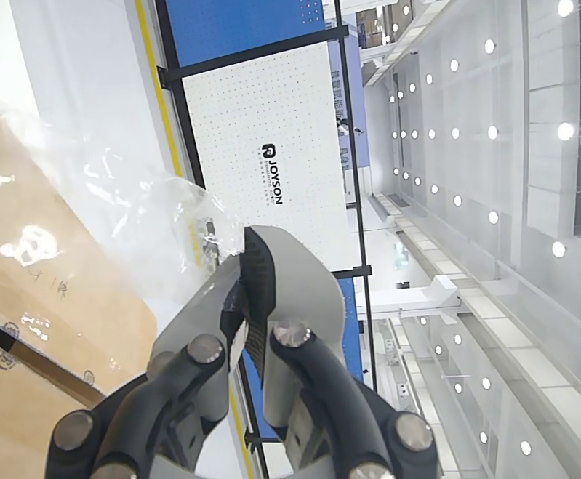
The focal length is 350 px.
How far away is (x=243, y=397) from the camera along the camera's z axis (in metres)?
2.831

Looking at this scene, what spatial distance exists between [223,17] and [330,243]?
1.621 meters

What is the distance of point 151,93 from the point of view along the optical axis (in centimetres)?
206.8

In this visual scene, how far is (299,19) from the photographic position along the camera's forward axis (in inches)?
83.12

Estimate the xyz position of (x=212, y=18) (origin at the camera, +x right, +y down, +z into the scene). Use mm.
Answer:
(-500, -1361, 2166)

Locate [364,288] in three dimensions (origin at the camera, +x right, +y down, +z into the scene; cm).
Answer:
(49.5, 39.6, 257.9)

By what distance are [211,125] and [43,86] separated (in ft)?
3.906

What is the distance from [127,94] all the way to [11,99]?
1.639m

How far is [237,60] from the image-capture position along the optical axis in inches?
87.47

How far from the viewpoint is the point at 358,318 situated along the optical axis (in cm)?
263.9

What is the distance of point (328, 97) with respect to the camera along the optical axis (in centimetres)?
222.4

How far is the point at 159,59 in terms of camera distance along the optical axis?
221.1 cm

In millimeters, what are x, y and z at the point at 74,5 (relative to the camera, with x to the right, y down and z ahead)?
(-966, -1036, 1462)

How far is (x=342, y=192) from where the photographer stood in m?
2.385

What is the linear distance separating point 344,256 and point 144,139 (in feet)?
4.872

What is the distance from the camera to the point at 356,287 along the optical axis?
2.581 meters
